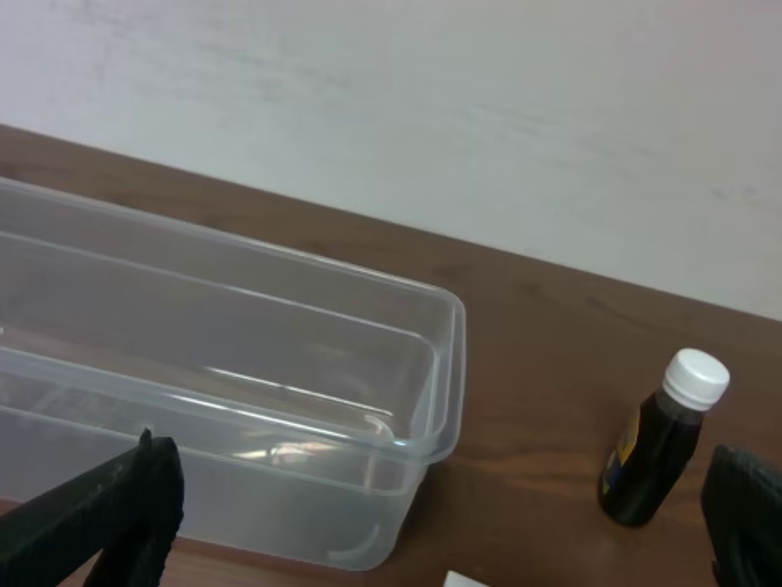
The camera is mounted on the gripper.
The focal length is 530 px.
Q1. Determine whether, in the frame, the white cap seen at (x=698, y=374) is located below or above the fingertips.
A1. above

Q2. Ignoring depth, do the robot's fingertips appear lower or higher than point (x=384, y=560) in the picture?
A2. higher

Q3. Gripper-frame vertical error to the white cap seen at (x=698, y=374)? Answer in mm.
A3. down 84

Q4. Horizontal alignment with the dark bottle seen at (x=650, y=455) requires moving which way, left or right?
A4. right

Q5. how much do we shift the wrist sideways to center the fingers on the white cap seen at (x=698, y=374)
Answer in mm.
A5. right 134

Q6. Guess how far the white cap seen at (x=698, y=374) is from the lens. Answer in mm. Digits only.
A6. 278

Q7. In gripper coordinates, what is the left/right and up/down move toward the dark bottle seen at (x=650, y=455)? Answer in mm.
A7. right 117 and down 136

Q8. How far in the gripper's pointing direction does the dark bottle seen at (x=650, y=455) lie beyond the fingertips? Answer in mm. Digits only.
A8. 160

